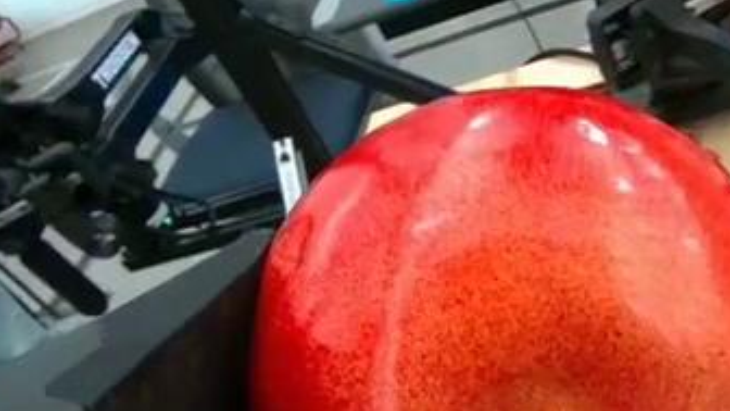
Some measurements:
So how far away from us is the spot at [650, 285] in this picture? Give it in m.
Approximately 0.073 m.

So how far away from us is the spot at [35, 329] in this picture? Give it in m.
Approximately 2.547 m.

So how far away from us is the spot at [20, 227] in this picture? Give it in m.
Approximately 0.654 m.

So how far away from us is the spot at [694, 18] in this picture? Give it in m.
Approximately 0.368 m.

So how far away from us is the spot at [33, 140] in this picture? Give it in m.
Approximately 0.707 m.

